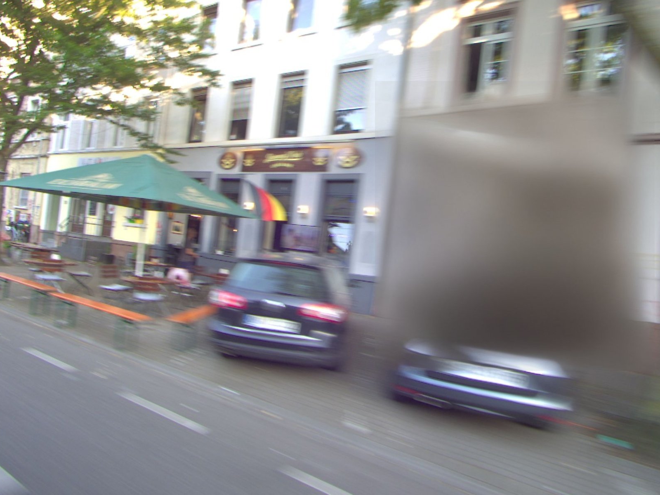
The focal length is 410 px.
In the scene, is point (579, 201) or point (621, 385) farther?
point (579, 201)

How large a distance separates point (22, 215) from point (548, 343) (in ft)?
80.9

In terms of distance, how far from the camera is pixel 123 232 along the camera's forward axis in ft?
54.5

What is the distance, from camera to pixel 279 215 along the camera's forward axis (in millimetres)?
10922

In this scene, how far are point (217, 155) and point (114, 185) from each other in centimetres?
699

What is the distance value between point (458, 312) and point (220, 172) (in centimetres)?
1160

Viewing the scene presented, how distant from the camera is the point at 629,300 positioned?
26.8 ft

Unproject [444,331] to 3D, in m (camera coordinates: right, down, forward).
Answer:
(1.06, 0.75, 3.78)

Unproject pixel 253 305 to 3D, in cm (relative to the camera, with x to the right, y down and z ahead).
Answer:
(-88, 64, 461)

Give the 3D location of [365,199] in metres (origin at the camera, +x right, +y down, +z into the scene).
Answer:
(0.96, -1.26, 11.16)

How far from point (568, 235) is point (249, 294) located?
25.8 ft

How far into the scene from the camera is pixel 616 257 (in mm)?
8335

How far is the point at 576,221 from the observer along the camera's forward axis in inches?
350

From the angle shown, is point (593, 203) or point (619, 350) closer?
point (619, 350)

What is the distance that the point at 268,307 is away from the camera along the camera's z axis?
4680mm

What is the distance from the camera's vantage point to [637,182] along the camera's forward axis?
27.2 ft

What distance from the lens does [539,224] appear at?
905 cm

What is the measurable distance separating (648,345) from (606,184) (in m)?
3.37

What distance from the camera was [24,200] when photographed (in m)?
21.1

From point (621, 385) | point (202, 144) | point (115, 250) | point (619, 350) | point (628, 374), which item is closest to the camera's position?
point (621, 385)

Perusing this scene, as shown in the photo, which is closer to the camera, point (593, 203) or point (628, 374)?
point (628, 374)

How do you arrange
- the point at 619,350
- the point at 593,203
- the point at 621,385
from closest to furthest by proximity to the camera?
the point at 621,385 < the point at 619,350 < the point at 593,203

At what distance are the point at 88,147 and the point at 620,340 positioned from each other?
2079 cm
